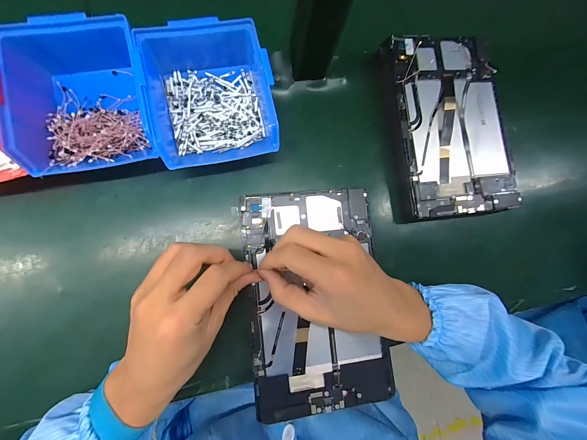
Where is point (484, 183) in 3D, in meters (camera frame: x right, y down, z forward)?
(0.244, -0.047, 0.321)

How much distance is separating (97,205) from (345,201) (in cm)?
28.4

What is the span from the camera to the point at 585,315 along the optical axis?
50.9cm

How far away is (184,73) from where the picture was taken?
1.002ft

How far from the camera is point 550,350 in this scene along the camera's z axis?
0.807 ft

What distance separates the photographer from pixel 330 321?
0.217 metres

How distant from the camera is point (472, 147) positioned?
328mm

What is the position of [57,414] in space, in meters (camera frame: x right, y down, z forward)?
(-0.198, 0.163, 0.210)

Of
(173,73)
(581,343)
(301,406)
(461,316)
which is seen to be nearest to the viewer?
(461,316)

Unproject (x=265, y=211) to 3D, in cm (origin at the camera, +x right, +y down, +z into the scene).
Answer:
(-3.2, -1.0, 28.3)

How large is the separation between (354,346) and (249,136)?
0.906ft

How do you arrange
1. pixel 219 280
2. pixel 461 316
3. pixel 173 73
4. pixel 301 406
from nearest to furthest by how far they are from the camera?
1. pixel 219 280
2. pixel 461 316
3. pixel 301 406
4. pixel 173 73

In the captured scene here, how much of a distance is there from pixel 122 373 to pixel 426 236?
0.362 m

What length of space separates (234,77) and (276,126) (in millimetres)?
113

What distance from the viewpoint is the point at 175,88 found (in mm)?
301

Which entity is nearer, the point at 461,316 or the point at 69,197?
the point at 461,316

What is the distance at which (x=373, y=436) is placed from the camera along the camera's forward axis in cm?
25.4

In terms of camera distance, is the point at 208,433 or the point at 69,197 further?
the point at 208,433

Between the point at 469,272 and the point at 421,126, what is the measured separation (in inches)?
8.58

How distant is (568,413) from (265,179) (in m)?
0.360

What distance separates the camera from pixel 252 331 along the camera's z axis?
27.0 cm

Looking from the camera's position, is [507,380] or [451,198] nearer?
[507,380]

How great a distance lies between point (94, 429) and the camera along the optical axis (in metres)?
0.198
